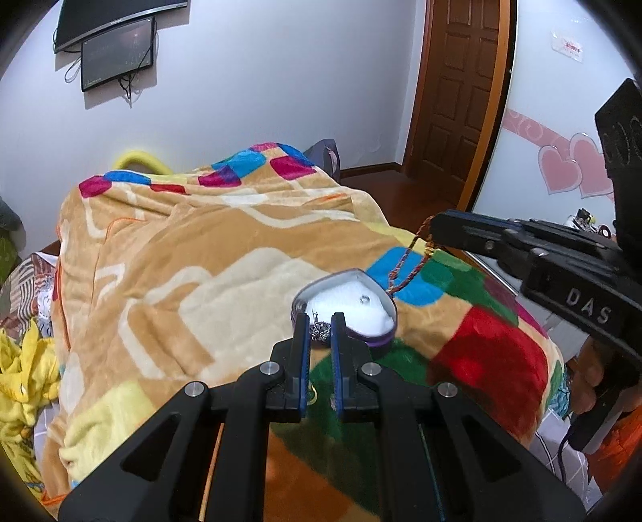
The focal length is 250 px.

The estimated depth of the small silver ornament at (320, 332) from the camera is 21 cm.
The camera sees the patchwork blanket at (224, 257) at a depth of 30 cm.
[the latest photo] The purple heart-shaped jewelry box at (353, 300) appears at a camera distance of 26 cm.
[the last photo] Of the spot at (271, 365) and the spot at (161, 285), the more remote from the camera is the spot at (161, 285).
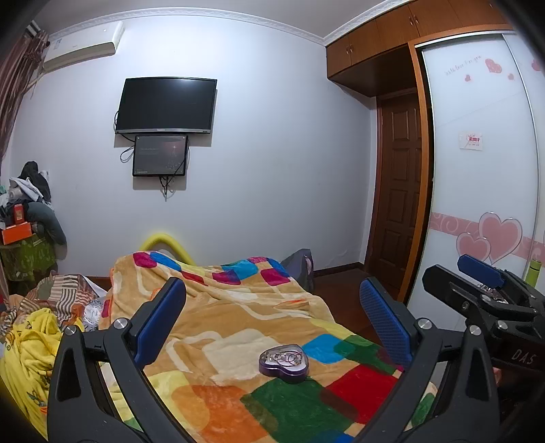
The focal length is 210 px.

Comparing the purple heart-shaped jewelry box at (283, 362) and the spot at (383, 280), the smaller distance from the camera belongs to the purple heart-shaped jewelry box at (283, 362).
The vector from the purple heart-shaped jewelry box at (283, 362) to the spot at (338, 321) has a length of 121 cm.
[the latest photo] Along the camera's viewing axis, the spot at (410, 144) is 163 cm out.
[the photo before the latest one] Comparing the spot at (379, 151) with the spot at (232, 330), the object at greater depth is the spot at (379, 151).
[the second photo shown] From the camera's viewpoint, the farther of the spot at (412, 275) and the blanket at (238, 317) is the spot at (412, 275).
